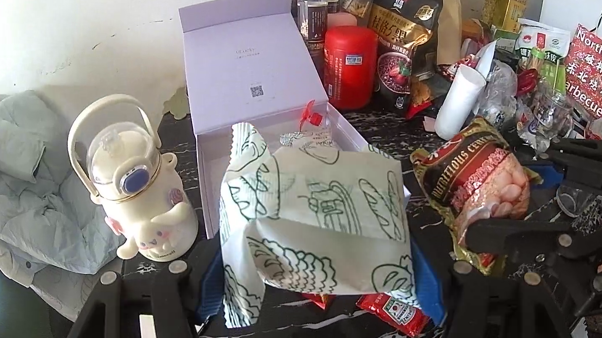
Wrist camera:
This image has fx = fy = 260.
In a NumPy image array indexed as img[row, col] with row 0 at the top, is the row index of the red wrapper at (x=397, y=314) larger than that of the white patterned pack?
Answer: yes
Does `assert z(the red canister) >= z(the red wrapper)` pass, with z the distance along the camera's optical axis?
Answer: yes
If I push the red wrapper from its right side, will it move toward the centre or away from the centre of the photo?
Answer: toward the centre
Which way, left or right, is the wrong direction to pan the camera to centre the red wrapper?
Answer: left
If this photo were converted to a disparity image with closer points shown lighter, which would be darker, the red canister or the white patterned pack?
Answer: the red canister
